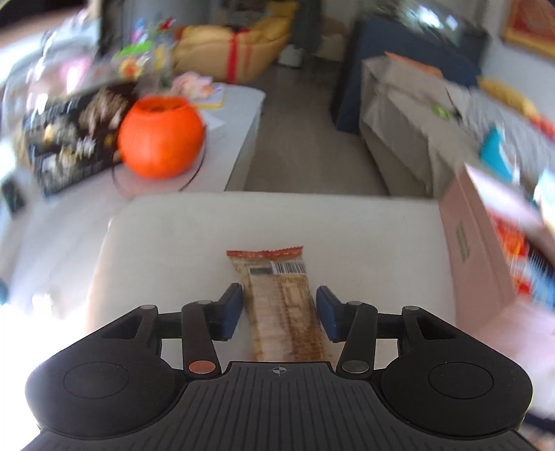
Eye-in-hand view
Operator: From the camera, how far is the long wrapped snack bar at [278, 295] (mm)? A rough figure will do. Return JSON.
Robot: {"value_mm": 147}
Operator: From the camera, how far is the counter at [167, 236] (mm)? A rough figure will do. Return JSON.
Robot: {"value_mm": 195}
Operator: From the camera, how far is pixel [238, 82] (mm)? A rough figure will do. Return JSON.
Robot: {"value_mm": 1441}
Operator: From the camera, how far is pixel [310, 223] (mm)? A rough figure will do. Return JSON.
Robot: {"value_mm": 230}
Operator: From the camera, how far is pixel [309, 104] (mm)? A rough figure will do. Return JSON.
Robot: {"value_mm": 2064}
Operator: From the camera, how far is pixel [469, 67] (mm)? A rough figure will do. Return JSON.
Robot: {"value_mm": 1168}
